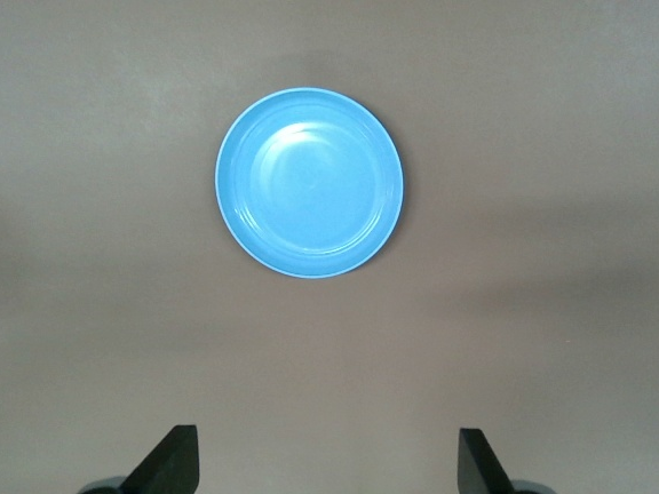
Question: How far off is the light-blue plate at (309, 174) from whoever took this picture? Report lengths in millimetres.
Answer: Approximately 480 mm.

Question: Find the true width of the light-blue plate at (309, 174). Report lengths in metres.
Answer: It's about 0.199 m across.

